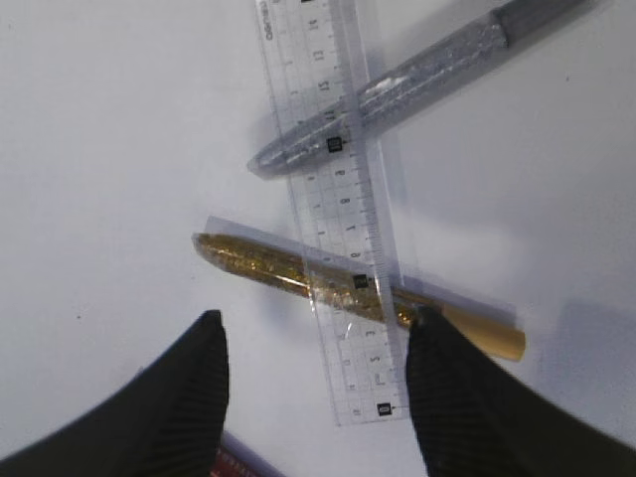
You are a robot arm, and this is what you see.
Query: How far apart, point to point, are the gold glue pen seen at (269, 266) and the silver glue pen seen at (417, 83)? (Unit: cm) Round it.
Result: 9
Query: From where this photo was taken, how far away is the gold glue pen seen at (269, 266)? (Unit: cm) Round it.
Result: 19
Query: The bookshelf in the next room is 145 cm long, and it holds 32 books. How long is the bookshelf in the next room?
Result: 145 cm
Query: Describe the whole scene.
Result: A transparent ruler lies across a silver-grey glittery pen-like tube and a gold glittery one on a pale surface. Two dark, blurry gripper fingers reach in from the bottom, and part of a dark reddish object shows between them.
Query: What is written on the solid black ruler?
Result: The ruler isn't solid black; it is see-through, with printed numbers and markings.
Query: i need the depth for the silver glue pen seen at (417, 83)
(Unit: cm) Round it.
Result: 17
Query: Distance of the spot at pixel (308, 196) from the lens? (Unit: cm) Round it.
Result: 19
